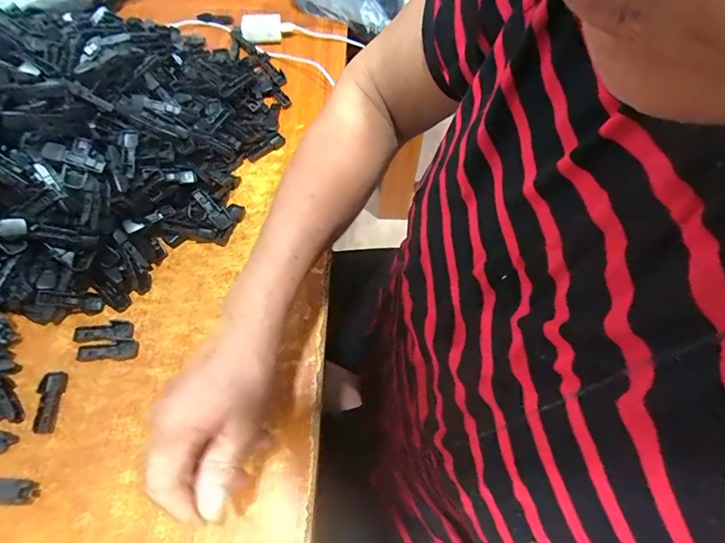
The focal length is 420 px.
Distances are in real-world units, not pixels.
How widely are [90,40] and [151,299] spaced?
0.300 m

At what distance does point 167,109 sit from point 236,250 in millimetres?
176

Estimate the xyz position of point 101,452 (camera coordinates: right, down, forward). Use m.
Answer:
(-0.217, 0.150, 0.341)

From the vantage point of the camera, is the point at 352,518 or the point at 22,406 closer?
the point at 22,406

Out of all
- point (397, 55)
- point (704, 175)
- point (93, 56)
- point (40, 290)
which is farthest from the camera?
point (93, 56)

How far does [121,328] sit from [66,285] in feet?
0.211

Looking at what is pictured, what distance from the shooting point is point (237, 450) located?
25.9 cm

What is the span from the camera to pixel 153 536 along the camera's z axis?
0.315 m

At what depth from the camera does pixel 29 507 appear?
32.0 centimetres

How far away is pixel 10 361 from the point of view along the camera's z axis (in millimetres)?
366

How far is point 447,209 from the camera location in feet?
0.839

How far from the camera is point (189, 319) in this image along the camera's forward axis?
396 mm

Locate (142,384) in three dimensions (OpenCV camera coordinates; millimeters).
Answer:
(-197, 101, 367)

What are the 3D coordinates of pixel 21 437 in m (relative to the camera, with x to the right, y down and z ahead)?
(-0.287, 0.140, 0.344)

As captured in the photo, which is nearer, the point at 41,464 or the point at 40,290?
the point at 41,464

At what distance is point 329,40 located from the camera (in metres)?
0.596

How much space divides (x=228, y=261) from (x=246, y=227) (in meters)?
0.044

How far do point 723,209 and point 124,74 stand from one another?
533 mm

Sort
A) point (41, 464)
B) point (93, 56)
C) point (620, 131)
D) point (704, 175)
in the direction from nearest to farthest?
point (704, 175), point (620, 131), point (41, 464), point (93, 56)

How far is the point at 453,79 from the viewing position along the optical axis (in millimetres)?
266

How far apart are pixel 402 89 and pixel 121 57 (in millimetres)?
348

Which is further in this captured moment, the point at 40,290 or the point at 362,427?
the point at 362,427

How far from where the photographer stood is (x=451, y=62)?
0.849 ft
